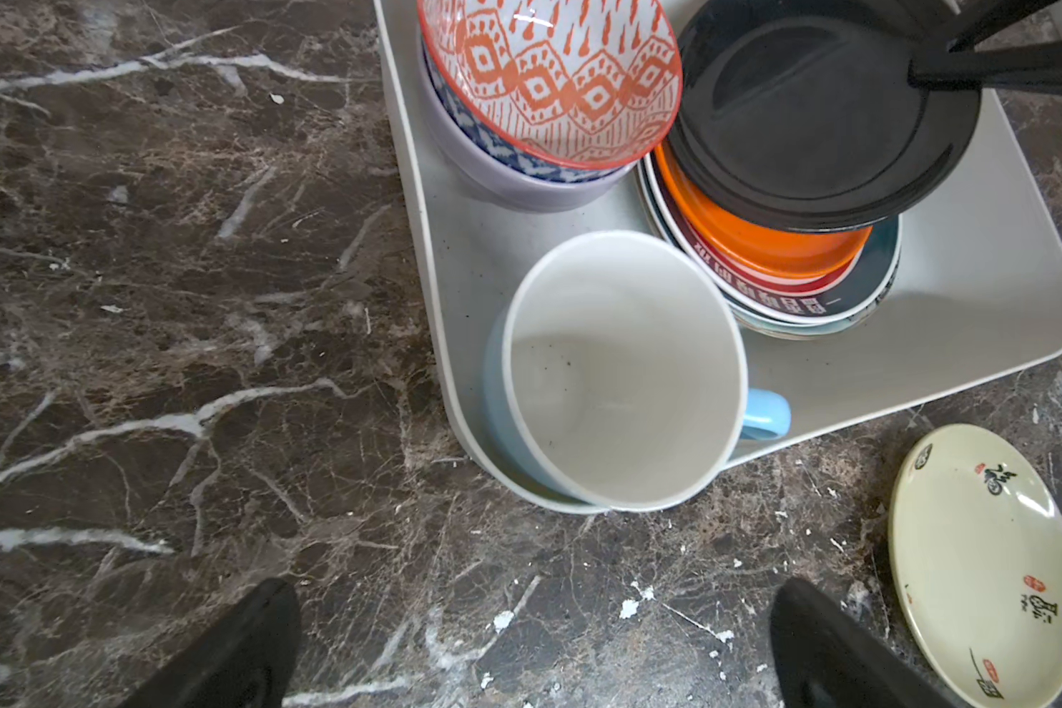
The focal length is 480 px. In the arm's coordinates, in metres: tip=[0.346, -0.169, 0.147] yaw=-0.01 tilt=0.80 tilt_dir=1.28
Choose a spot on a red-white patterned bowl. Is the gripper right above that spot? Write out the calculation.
Red-white patterned bowl: pixel (551, 44)
Going straight down, the gripper lands at: (445, 543)
Gap right in the picture ≈ 0.036 m
Gap up in the picture ≈ 0.225 m
Picture right, in the arm's axes = (cos(yaw), sin(yaw)) = (cos(-0.01), sin(-0.01)) = (1.000, -0.010)
Picture up, in the arm's axes = (-sin(yaw), cos(yaw)) = (0.010, 1.000)
Move = gap right × picture right + gap up × picture up = 0.036 × (1.000, -0.010) + 0.225 × (0.010, 1.000) = (0.038, 0.225) m
Target = tip + move = (0.346, -0.169) + (0.038, 0.225) = (0.384, 0.056) m
Length of the move = √(0.038² + 0.225²) = 0.228 m
Lined up (within 0.02 m)? 0.228 ≥ 0.02, so no
